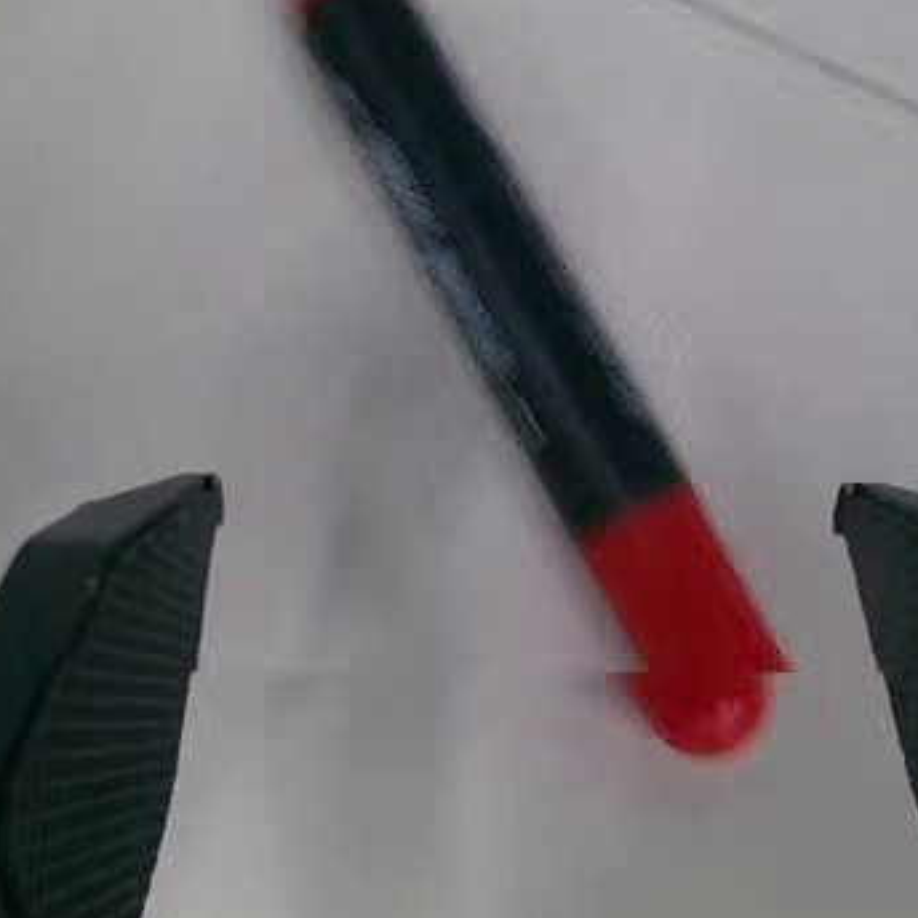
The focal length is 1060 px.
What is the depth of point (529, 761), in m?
0.139
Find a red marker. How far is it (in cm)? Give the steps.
Location: (516, 348)
Opposite edges: (480, 373), (593, 313)
Apparent span = √((593 - 480)² + (373 - 313)²) = 128 px
Actual span ≈ 1.9 cm
Depth = focal length · actual span / apparent span = 1060 · 1.9 / 128 = 15.7 cm
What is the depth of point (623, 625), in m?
0.149
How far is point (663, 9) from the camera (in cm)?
19.1
